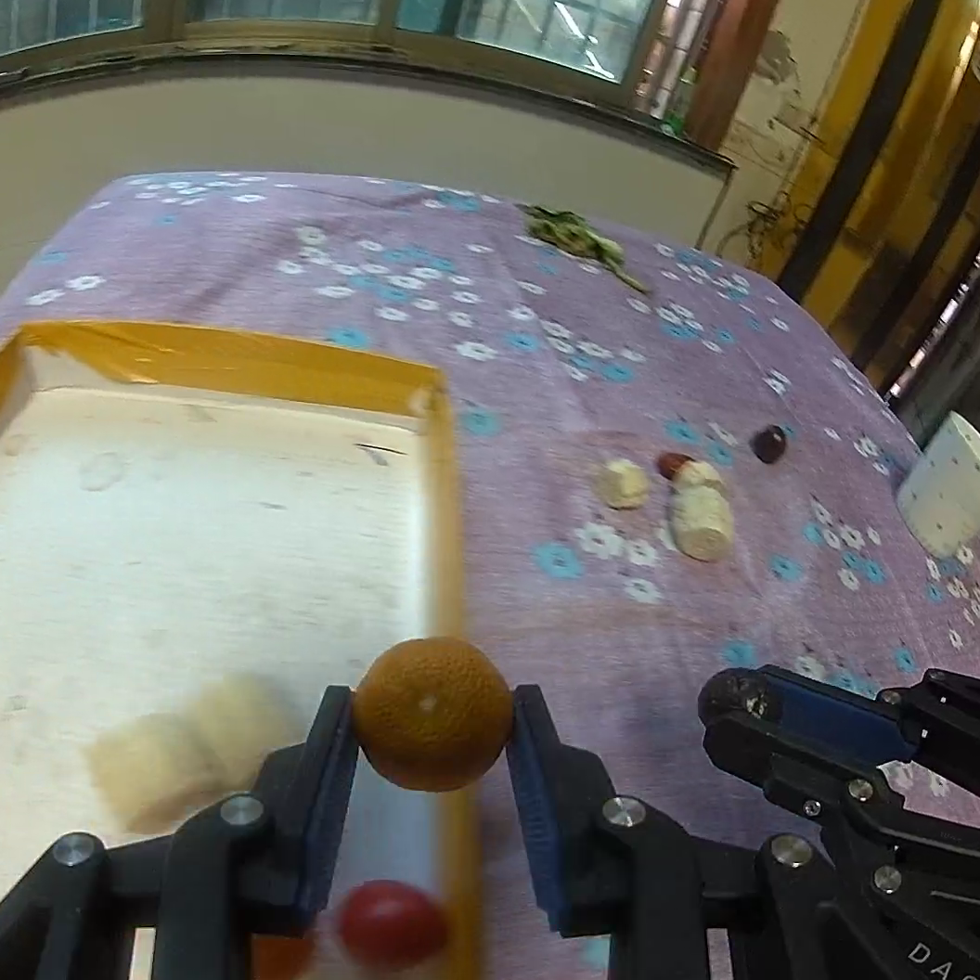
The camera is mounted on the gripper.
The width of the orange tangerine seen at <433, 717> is 3.2 centimeters.
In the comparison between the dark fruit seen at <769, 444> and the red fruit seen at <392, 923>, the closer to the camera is the red fruit.
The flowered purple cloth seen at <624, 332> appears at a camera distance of 42.5 centimeters.
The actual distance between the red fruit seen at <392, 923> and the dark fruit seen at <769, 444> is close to 37.8 centimeters.
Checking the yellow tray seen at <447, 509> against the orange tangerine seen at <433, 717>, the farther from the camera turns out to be the yellow tray.
